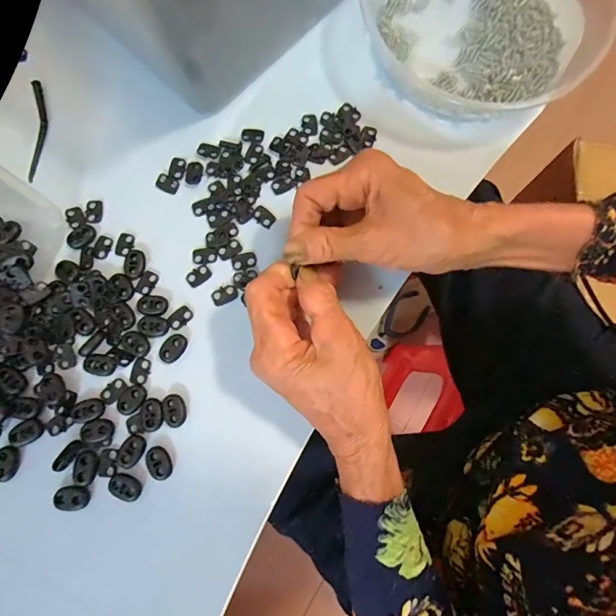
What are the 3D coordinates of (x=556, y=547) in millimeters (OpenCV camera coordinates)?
(140, 135, 230)

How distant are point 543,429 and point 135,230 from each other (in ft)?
1.17

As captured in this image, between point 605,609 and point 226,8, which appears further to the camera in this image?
point 226,8

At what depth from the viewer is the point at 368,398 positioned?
23.5 centimetres

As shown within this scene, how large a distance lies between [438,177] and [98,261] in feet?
0.90

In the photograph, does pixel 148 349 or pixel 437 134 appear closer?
pixel 148 349

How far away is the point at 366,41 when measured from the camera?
0.33 m

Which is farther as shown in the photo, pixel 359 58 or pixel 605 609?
pixel 359 58

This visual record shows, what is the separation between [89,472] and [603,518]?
1.065 ft

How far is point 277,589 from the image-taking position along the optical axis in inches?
37.93

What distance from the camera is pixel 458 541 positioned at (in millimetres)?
323

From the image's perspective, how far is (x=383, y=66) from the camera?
334 millimetres

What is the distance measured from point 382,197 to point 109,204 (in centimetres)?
21.4

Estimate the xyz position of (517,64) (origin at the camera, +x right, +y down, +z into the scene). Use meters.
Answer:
(0.168, -0.194, 0.326)

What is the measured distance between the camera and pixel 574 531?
0.784 feet

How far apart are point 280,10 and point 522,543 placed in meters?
0.42

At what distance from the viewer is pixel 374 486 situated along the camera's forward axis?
245 millimetres

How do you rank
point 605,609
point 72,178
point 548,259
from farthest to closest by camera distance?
point 72,178 → point 548,259 → point 605,609

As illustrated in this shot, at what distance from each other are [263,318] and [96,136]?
0.732ft

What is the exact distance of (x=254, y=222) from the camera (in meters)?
0.32

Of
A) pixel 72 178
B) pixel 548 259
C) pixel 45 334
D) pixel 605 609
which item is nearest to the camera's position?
pixel 605 609

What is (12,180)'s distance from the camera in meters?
0.31

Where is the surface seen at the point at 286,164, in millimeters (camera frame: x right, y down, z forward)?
(-17, -113, 322)
